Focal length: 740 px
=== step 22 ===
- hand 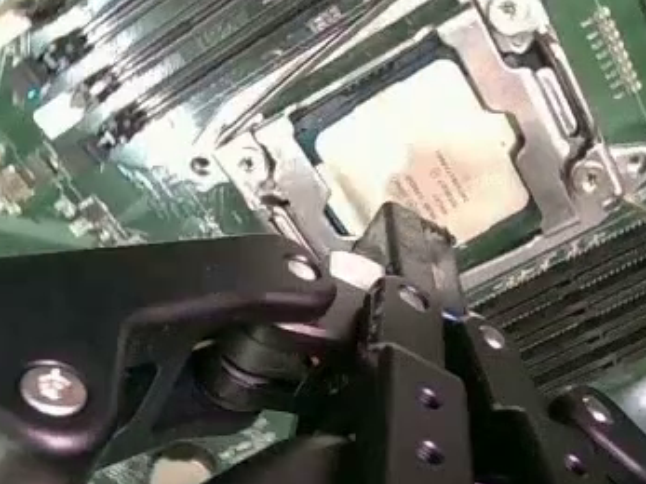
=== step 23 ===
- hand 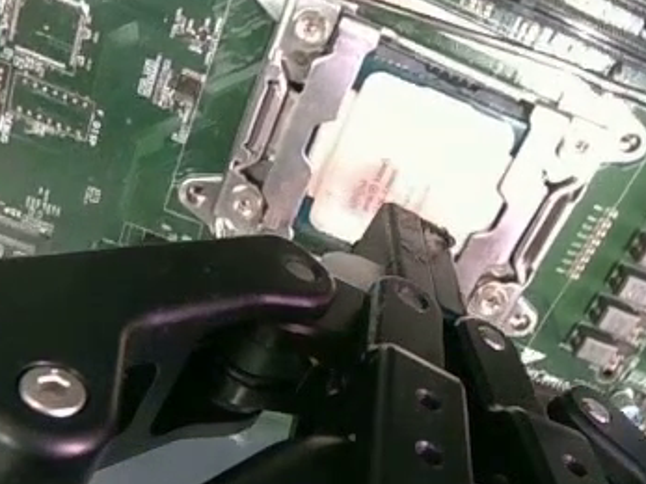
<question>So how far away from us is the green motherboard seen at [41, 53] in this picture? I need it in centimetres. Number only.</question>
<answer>18.5</answer>
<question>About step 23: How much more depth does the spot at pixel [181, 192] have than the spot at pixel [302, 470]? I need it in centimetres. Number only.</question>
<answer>11.6</answer>
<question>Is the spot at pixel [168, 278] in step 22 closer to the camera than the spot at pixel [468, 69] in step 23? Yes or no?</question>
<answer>Yes</answer>
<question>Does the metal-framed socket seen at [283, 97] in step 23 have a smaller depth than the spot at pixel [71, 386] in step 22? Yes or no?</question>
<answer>No</answer>
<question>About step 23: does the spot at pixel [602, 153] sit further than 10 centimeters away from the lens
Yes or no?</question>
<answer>Yes</answer>
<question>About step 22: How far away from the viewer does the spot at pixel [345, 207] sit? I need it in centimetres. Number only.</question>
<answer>18.6</answer>
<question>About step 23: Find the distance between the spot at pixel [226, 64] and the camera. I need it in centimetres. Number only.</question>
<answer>18.2</answer>
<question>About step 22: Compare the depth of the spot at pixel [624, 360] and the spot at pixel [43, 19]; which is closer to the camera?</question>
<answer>spot at pixel [43, 19]</answer>
